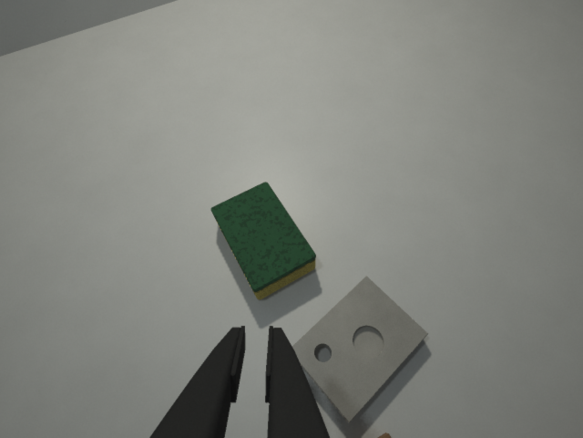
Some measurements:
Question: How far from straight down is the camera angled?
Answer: 30 degrees

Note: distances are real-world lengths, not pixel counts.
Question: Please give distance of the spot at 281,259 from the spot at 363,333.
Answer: 9 centimetres

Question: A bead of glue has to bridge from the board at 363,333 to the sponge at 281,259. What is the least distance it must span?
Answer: 4 centimetres

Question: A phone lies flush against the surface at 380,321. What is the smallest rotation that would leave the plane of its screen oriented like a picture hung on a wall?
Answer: 90 degrees

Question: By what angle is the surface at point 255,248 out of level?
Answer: 0 degrees

